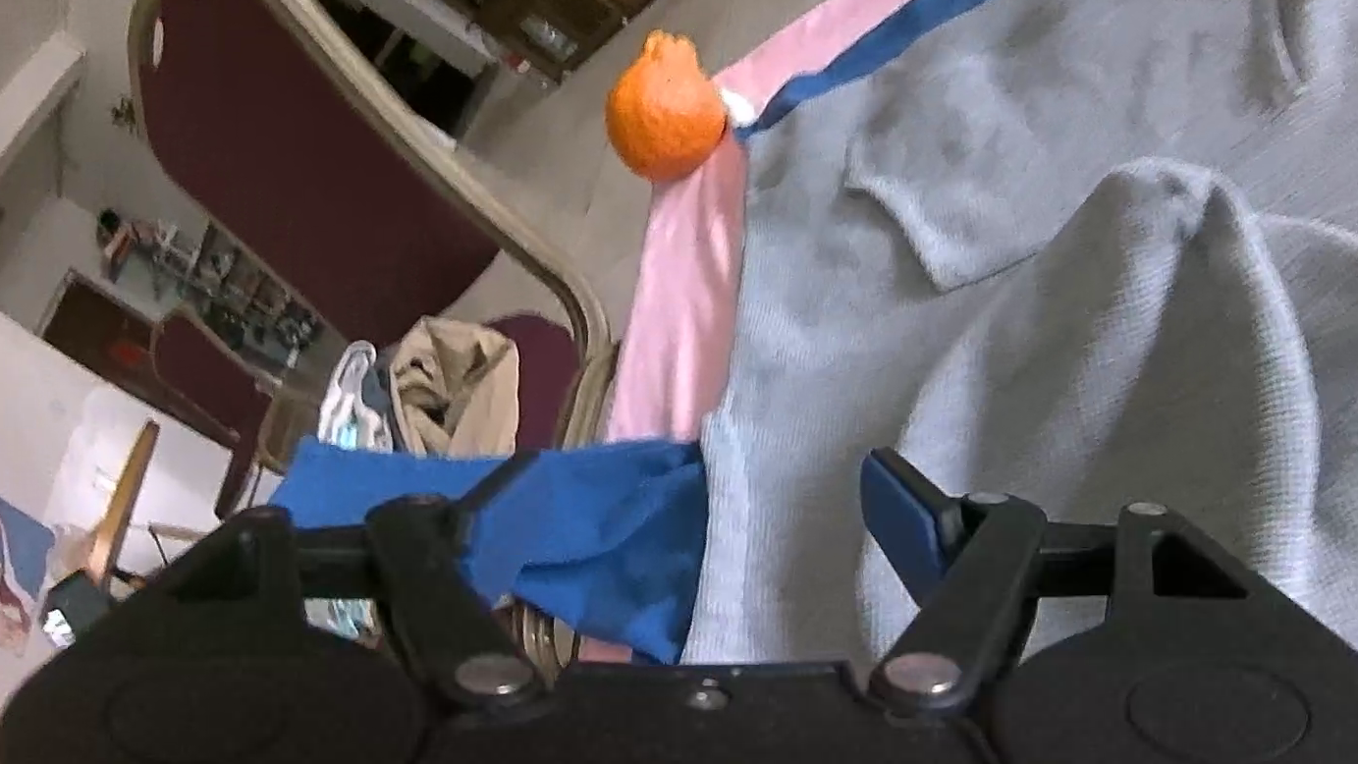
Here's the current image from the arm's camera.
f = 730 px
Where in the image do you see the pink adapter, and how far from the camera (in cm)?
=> I don't see the pink adapter anywhere in the frame.
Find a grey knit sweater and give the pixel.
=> column 1089, row 241
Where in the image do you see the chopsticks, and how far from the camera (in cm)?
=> I don't see the chopsticks anywhere in the frame.
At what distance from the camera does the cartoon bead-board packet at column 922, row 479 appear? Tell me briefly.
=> I don't see a cartoon bead-board packet.
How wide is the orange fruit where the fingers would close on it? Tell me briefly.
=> Looks like 9.4cm.
